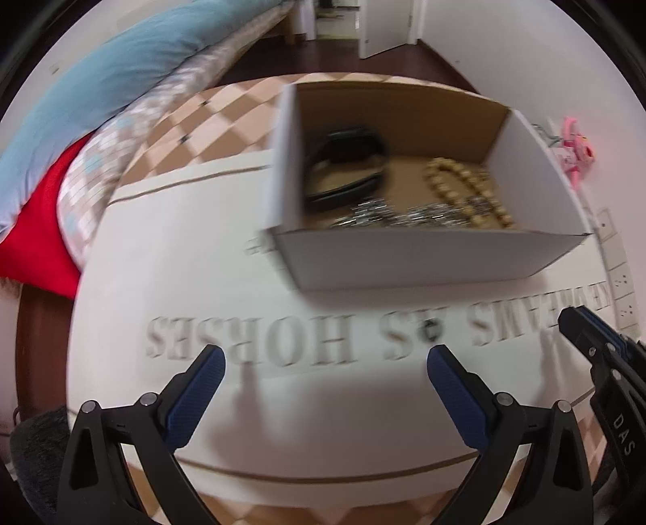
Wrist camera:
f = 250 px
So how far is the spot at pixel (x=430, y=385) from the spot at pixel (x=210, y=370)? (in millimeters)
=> Approx. 120mm.
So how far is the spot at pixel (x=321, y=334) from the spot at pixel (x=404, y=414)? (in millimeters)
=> Approx. 70mm.
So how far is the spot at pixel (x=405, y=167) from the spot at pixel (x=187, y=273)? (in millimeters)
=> Approx. 189mm.
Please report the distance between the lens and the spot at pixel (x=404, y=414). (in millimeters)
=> Approx. 123mm.
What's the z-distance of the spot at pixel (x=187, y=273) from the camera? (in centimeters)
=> Approx. 16.1cm.
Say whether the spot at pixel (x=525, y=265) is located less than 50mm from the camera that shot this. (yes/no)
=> No.
